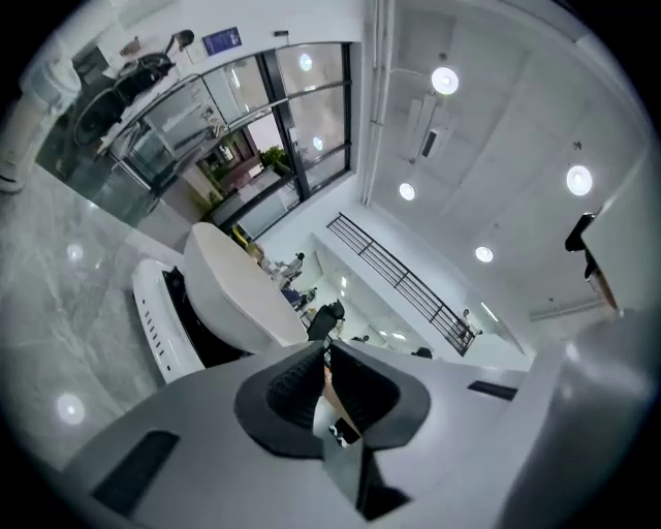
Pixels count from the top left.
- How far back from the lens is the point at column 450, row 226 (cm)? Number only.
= 391.9
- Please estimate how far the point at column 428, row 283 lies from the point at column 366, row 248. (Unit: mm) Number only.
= 2224
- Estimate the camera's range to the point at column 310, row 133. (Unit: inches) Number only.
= 115.4
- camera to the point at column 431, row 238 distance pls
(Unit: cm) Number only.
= 470.1
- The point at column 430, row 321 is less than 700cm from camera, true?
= yep
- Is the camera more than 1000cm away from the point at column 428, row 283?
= nope
